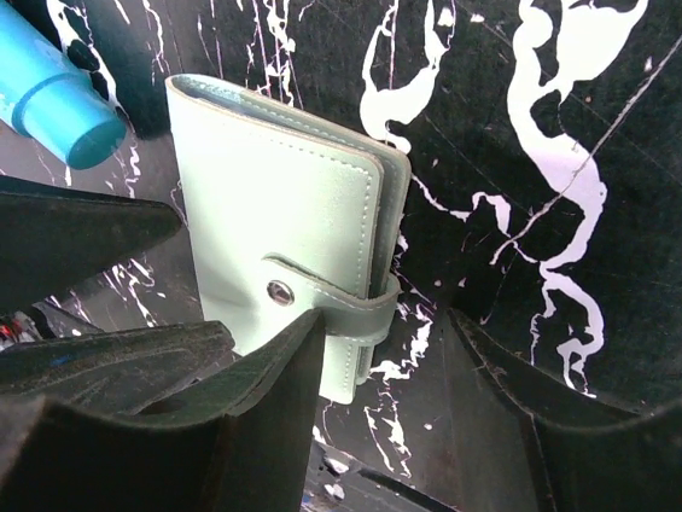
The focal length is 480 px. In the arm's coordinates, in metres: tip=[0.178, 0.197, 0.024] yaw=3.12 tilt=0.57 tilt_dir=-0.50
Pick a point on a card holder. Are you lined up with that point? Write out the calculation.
Card holder: pixel (293, 198)
Where the gripper would land: (382, 321)
Error right in the image ≈ -0.024 m
Error up in the image ≈ 0.040 m
Image right, in the arm's axes = (cos(yaw), sin(yaw)) = (cos(3.12), sin(3.12)) = (-1.000, 0.022)
Image up, in the arm's axes = (-sin(yaw), cos(yaw)) = (-0.022, -1.000)
Move = error right × image right + error up × image up = -0.024 × (-1.000, 0.022) + 0.040 × (-0.022, -1.000) = (0.023, -0.041) m
New position = tip + move = (0.178, 0.197) + (0.023, -0.041) = (0.201, 0.156) m
Distance to move = √(0.023² + (-0.041)²) = 0.047 m
Lined up (within 0.02 m)? 0.047 ≥ 0.02, so no
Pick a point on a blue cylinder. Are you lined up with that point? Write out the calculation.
Blue cylinder: pixel (50, 102)
Where the gripper would land: (382, 321)
Error right in the image ≈ -0.121 m
Error up in the image ≈ 0.054 m
Image right, in the arm's axes = (cos(yaw), sin(yaw)) = (cos(3.12), sin(3.12)) = (-1.000, 0.022)
Image up, in the arm's axes = (-sin(yaw), cos(yaw)) = (-0.022, -1.000)
Move = error right × image right + error up × image up = -0.121 × (-1.000, 0.022) + 0.054 × (-0.022, -1.000) = (0.120, -0.057) m
New position = tip + move = (0.178, 0.197) + (0.120, -0.057) = (0.298, 0.140) m
Distance to move = √(0.120² + (-0.057)²) = 0.133 m
Lined up (within 0.02 m)? 0.133 ≥ 0.02, so no
